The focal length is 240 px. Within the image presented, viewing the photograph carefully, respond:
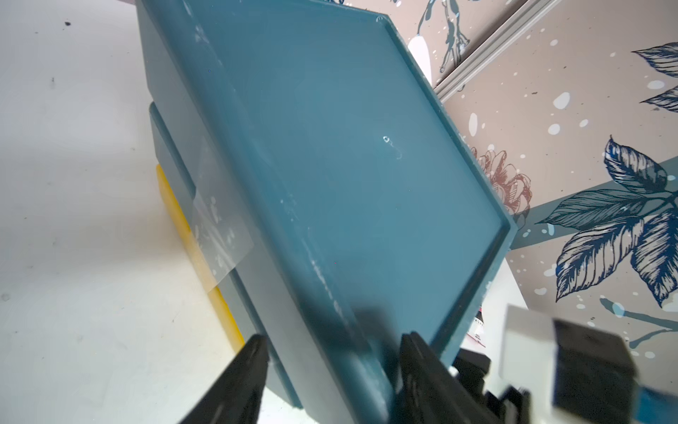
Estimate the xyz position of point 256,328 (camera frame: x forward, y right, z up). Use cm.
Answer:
(12.9, -4.3, -6.1)

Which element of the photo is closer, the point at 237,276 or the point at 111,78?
the point at 237,276

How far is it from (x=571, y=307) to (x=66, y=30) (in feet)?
3.471

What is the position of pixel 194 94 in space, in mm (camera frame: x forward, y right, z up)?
(96, -57, 43)

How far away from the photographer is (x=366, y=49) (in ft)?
0.601

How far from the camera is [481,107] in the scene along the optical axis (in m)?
0.717

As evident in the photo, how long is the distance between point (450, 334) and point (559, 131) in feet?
2.327

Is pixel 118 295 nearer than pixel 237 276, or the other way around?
pixel 237 276

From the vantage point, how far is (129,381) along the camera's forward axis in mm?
208

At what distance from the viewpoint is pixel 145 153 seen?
0.920ft

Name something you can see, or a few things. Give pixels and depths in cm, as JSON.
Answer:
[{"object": "matt teal drawer box", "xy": [349, 165], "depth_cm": 12.8}]

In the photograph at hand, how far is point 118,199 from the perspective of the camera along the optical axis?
0.824ft

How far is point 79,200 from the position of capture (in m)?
0.235

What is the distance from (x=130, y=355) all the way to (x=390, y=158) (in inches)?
10.91

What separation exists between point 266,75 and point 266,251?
0.268 feet

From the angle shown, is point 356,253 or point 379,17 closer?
point 356,253

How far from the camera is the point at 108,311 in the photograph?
0.217 metres

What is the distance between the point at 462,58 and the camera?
73.8 centimetres
